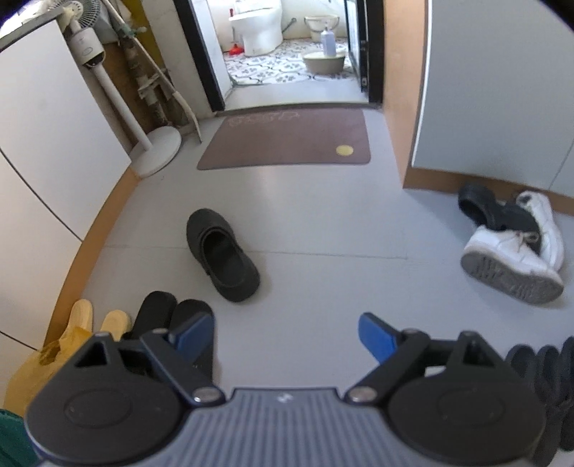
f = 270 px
camera to the grey floor at pixel [323, 223] distance pls
Give it in centimetres. Round it. Just the number.
Answer:
64
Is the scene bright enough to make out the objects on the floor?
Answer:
Yes, the room is evenly lit and the objects on the floor are easy to see.
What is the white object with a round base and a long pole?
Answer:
It looks like a pedestal fan
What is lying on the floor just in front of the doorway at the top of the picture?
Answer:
A brown mat
